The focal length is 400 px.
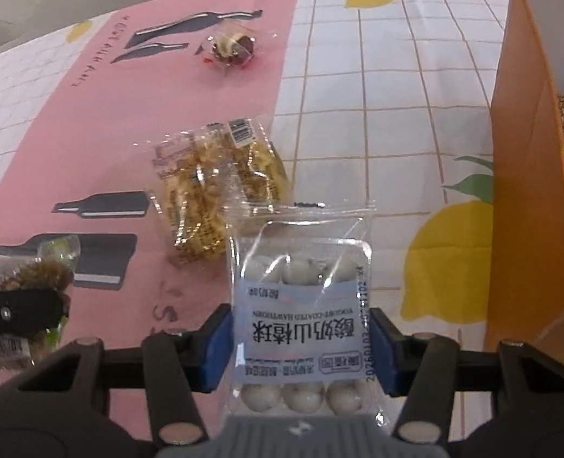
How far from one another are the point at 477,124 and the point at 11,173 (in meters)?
0.433

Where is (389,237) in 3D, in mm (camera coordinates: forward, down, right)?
(233, 5, 63)

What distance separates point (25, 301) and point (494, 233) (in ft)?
0.800

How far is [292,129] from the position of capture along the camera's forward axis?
29.6 cm

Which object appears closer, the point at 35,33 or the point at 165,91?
the point at 165,91

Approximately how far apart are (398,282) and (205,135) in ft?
0.482

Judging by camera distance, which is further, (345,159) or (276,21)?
(276,21)

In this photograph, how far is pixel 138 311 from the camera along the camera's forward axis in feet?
0.783

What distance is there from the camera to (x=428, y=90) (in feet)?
0.965

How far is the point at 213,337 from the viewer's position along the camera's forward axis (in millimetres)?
106

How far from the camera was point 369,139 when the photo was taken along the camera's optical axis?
0.908ft

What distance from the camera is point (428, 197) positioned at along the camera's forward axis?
0.242m

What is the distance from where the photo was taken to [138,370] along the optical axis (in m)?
0.084

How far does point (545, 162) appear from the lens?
4.89 inches

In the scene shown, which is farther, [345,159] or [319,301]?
[345,159]

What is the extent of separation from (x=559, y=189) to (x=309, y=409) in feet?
0.355

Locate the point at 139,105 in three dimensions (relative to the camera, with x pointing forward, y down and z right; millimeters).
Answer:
(357, -116, -136)

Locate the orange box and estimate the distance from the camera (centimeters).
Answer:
[523,158], 16.1 centimeters
